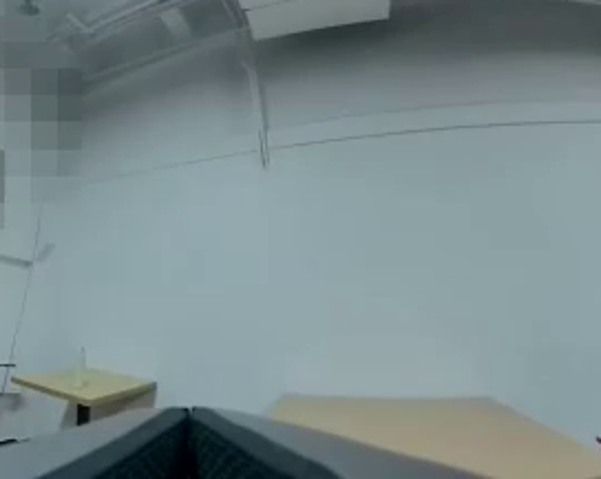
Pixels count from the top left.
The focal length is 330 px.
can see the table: Yes.
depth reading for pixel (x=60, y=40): 1.57 m.
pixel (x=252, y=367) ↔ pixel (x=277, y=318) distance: 0.26 m.
